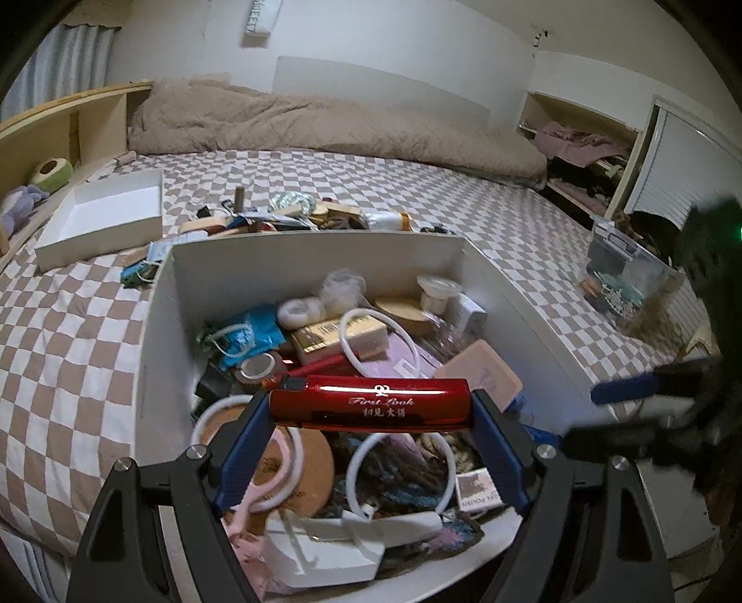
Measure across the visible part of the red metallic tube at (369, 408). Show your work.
Physical size ≈ 2.1 cm
Edge pixels: (369, 431), (371, 378)
Size in the image = √((371 - 369)² + (431 - 378)²) = 53 px
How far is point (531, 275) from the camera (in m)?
0.54
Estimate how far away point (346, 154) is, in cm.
96.2
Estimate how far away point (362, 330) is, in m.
0.23
